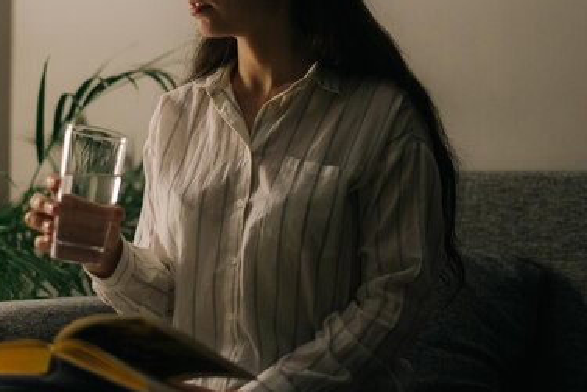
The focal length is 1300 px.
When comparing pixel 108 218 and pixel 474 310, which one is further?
pixel 474 310

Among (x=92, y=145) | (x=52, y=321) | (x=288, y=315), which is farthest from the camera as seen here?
(x=52, y=321)

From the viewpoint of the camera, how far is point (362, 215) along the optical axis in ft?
5.34

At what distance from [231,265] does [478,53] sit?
3.04 ft

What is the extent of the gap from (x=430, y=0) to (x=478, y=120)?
253 millimetres

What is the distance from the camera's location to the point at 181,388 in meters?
1.29

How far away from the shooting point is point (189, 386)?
1.36 meters

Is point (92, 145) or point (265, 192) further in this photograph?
point (265, 192)

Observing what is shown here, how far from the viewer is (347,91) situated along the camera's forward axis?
1702 mm

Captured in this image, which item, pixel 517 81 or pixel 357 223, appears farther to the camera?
pixel 517 81

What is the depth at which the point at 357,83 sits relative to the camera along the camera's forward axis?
1.71 metres

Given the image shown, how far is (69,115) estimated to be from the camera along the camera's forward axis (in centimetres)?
264

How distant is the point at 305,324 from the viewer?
1612 mm

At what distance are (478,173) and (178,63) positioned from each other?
91 centimetres

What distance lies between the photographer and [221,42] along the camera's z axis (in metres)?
1.84

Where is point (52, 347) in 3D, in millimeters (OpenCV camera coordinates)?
(-216, 135, 1165)

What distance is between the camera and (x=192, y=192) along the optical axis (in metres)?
1.69

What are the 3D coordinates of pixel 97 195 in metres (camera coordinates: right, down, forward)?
(-0.21, 0.00, 1.36)

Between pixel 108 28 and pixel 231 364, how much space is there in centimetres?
190

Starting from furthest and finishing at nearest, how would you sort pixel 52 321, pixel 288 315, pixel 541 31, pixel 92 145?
pixel 541 31 → pixel 52 321 → pixel 288 315 → pixel 92 145

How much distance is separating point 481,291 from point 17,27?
1622mm

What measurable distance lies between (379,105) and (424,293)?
0.26 meters

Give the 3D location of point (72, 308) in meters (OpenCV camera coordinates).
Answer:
(-0.33, 0.17, 1.94)
